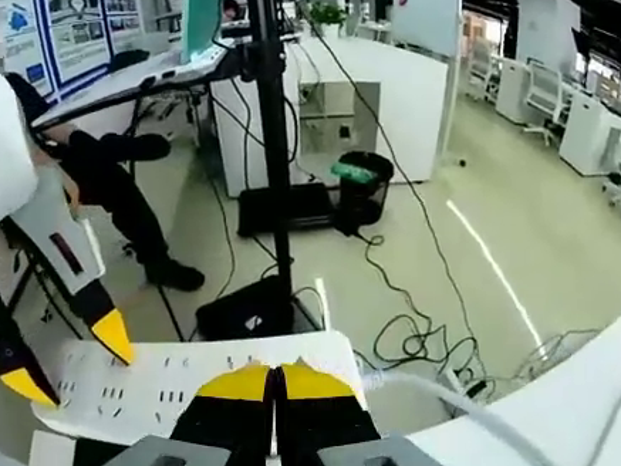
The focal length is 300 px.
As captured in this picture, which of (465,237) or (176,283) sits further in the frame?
(465,237)

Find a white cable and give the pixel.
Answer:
(461, 404)

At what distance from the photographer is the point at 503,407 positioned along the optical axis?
144 mm

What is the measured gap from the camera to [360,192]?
1367 mm

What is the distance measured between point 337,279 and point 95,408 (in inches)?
43.60

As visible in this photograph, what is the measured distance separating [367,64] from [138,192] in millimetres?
1193

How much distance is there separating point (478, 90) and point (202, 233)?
4.121 m

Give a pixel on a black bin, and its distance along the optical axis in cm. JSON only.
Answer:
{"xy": [361, 191], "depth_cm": 136.4}

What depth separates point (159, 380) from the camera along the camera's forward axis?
151mm

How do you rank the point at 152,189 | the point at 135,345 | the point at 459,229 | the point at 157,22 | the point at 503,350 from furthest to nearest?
the point at 157,22
the point at 152,189
the point at 459,229
the point at 503,350
the point at 135,345

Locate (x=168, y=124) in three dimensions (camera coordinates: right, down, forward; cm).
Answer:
(-143.4, -112.7, 267.9)

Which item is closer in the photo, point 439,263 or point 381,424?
point 381,424

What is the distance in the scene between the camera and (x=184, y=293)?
1132 mm

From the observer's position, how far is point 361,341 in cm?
98.1

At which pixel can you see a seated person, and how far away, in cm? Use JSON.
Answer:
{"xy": [98, 162], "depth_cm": 79.4}

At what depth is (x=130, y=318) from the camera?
101.3 cm

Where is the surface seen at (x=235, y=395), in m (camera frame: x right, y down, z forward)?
(-0.021, 0.049, 0.078)

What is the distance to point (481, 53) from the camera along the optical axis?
3.175 m

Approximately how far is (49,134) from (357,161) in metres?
1.324

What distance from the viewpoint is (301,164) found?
6.066 ft

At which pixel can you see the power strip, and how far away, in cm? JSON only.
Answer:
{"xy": [191, 375], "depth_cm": 15.7}

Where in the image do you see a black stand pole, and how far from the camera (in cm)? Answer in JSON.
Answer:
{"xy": [263, 98], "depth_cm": 48.4}
